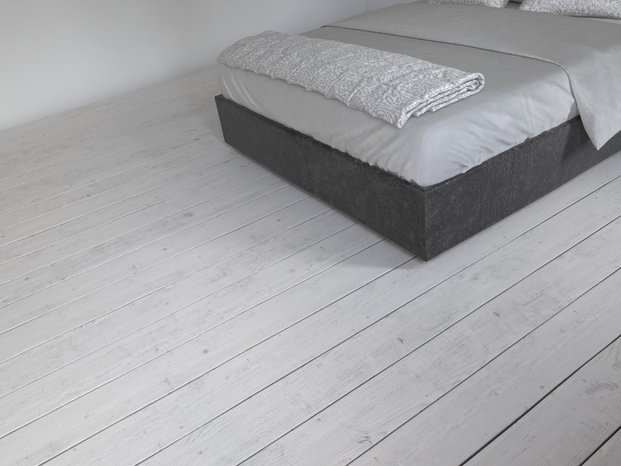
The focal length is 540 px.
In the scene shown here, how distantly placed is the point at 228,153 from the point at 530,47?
1.67 metres

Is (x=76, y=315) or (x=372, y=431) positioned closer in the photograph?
(x=372, y=431)

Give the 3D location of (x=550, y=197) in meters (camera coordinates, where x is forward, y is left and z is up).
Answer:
(2.24, -1.00, 0.14)

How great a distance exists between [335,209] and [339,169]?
271 mm

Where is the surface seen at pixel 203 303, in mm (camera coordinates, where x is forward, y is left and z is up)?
(1945, 387, -262)

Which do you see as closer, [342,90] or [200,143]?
[342,90]

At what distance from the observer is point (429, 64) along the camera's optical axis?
2015 millimetres

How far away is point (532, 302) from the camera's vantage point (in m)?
1.73

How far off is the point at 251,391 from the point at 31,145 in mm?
2892

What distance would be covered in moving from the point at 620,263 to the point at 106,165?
267 centimetres

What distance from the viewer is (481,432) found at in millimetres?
1357

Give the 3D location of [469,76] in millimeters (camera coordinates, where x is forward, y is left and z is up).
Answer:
(1837, -542, 527)

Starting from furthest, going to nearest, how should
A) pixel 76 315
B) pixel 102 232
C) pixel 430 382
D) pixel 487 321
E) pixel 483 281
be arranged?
1. pixel 102 232
2. pixel 76 315
3. pixel 483 281
4. pixel 487 321
5. pixel 430 382

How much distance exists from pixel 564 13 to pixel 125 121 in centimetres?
282

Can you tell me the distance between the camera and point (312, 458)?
4.46 feet

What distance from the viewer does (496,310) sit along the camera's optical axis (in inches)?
67.6

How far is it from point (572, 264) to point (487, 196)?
370 mm

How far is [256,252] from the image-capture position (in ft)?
7.17

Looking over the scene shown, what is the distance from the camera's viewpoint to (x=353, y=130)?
1957 mm

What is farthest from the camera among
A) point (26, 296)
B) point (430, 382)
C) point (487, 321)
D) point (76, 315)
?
point (26, 296)

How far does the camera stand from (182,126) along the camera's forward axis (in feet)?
11.7

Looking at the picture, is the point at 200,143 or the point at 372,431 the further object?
the point at 200,143

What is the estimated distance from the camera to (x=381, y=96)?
1.87 m
